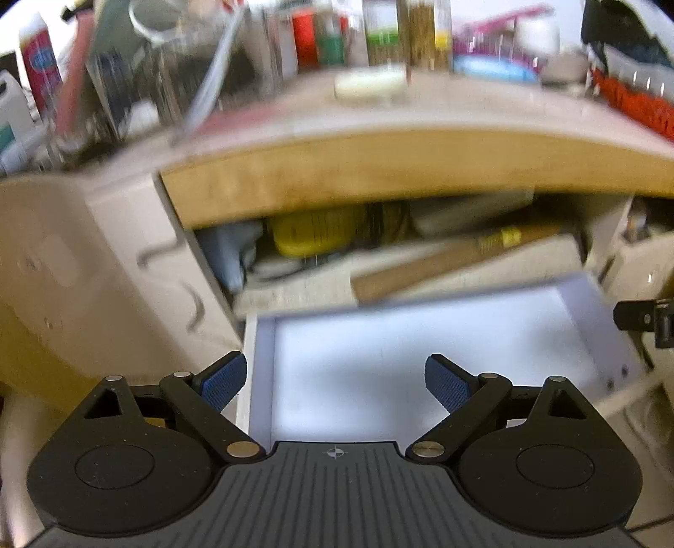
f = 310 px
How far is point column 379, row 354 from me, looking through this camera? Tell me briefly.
35.3cm.
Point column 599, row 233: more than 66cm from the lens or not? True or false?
false
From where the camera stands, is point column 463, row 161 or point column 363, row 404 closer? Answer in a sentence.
Point column 463, row 161 is closest.
